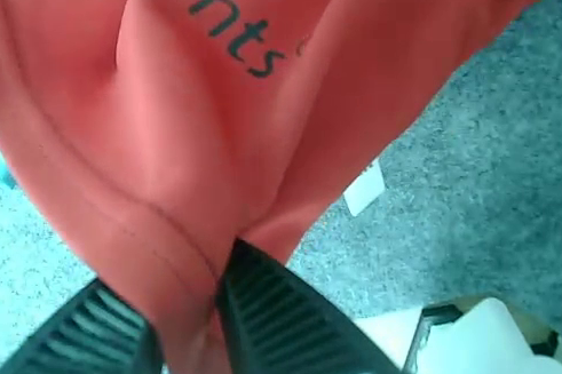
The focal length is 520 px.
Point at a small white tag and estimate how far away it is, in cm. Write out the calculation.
Position in the image: (366, 188)
Endpoints: (348, 206), (381, 172)
Span in the image = sqrt((381 - 348)^2 + (206 - 172)^2) = 47 px
Physical span: about 1.9 cm
Distance = focal length * physical span / span in the image = 520 * 1.9 / 47 = 21.0 cm
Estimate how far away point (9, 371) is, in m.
0.085
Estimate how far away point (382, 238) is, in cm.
21.4
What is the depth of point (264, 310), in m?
0.100
